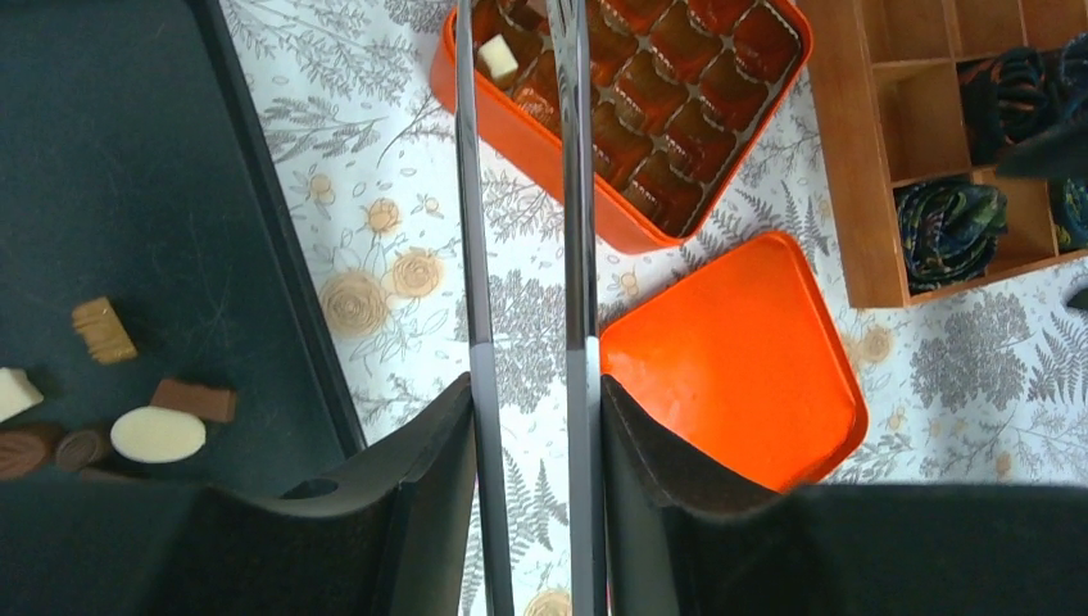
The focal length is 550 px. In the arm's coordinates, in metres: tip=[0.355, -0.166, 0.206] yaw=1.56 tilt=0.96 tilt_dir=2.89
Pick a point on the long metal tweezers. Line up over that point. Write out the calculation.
Long metal tweezers: pixel (481, 343)
Where the gripper would land: (538, 383)
Offset right in the picture ≈ -0.019 m
Offset up in the picture ≈ 0.011 m
Picture right, in the arm's axes = (cos(yaw), sin(yaw)) = (cos(1.56), sin(1.56)) = (0.011, 1.000)
Picture up, in the arm's axes = (-sin(yaw), cos(yaw)) = (-1.000, 0.011)
Move = offset right × picture right + offset up × picture up = -0.019 × (0.011, 1.000) + 0.011 × (-1.000, 0.011) = (-0.011, -0.019) m
Goal = tip + move = (0.355, -0.166) + (-0.011, -0.019) = (0.344, -0.185) m
Distance to move = √((-0.011)² + (-0.019)²) = 0.022 m
Lined up before the move (within 0.02 m)? 0.022 ≥ 0.02, so no
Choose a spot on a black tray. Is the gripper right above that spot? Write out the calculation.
Black tray: pixel (145, 221)
Where the gripper would land: (538, 383)
Offset right in the picture ≈ -0.155 m
Offset up in the picture ≈ 0.072 m
Picture right, in the arm's axes = (cos(yaw), sin(yaw)) = (cos(1.56), sin(1.56)) = (0.011, 1.000)
Picture up, in the arm's axes = (-sin(yaw), cos(yaw)) = (-1.000, 0.011)
Move = offset right × picture right + offset up × picture up = -0.155 × (0.011, 1.000) + 0.072 × (-1.000, 0.011) = (-0.074, -0.154) m
Goal = tip + move = (0.355, -0.166) + (-0.074, -0.154) = (0.281, -0.320) m
Distance to move = √((-0.074)² + (-0.154)²) = 0.171 m
Lined up (within 0.02 m)? 0.171 ≥ 0.02, so no
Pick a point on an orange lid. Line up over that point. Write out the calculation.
Orange lid: pixel (722, 353)
Where the gripper would land: (538, 383)
Offset right in the picture ≈ 0.202 m
Offset up in the picture ≈ 0.003 m
Picture right, in the arm's axes = (cos(yaw), sin(yaw)) = (cos(1.56), sin(1.56)) = (0.011, 1.000)
Picture up, in the arm's axes = (-sin(yaw), cos(yaw)) = (-1.000, 0.011)
Move = offset right × picture right + offset up × picture up = 0.202 × (0.011, 1.000) + 0.003 × (-1.000, 0.011) = (-0.001, 0.202) m
Goal = tip + move = (0.355, -0.166) + (-0.001, 0.202) = (0.354, 0.036) m
Distance to move = √((-0.001)² + 0.202²) = 0.202 m
Lined up before the move (within 0.02 m)? 0.202 ≥ 0.02, so no
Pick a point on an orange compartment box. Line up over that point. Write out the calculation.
Orange compartment box: pixel (697, 60)
Where the gripper would land: (538, 383)
Offset right in the picture ≈ 0.154 m
Offset up in the picture ≈ 0.191 m
Picture right, in the arm's axes = (cos(yaw), sin(yaw)) = (cos(1.56), sin(1.56)) = (0.011, 1.000)
Picture up, in the arm's axes = (-sin(yaw), cos(yaw)) = (-1.000, 0.011)
Move = offset right × picture right + offset up × picture up = 0.154 × (0.011, 1.000) + 0.191 × (-1.000, 0.011) = (-0.189, 0.156) m
Goal = tip + move = (0.355, -0.166) + (-0.189, 0.156) = (0.166, -0.010) m
Distance to move = √((-0.189)² + 0.156²) = 0.245 m
Lined up before the move (within 0.02 m)? 0.245 ≥ 0.02, so no
